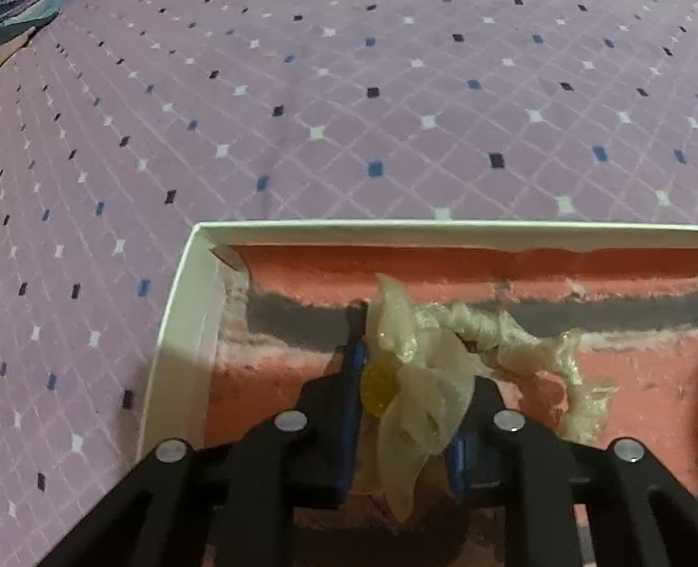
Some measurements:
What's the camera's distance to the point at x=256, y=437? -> That's 0.076 m.
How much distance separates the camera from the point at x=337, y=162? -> It's roughly 0.176 m from the lens.
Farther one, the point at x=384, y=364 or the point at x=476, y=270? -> The more distant is the point at x=476, y=270.
